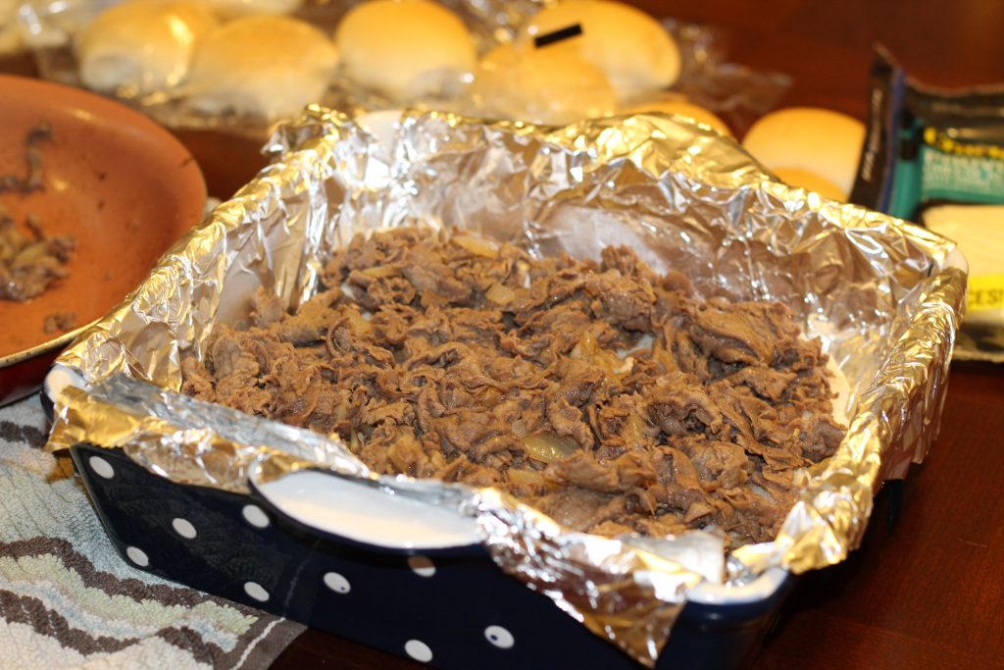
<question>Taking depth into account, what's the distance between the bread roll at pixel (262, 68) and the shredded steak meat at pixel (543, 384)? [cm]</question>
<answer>33.5 cm.</answer>
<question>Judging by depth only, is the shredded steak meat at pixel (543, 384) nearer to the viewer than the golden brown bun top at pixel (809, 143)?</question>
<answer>Yes.</answer>
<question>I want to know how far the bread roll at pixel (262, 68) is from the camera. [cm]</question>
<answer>87.2 cm.</answer>
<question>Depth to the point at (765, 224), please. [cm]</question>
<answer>68.5 cm.</answer>
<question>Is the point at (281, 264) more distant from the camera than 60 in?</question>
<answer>No.</answer>
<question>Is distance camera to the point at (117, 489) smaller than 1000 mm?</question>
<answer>Yes.</answer>
